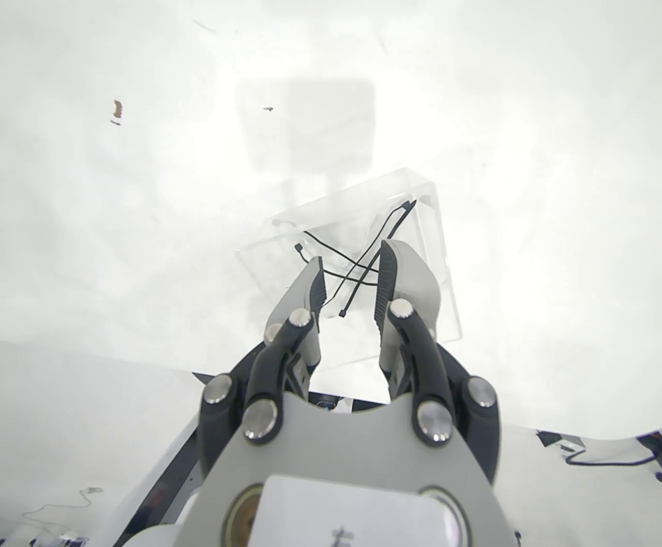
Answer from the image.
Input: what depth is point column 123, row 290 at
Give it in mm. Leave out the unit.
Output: 175
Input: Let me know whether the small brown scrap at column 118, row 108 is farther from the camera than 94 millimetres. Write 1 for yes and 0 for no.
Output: 1
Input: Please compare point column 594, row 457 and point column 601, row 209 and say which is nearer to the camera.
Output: point column 601, row 209
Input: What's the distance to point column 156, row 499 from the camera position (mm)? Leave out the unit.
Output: 330
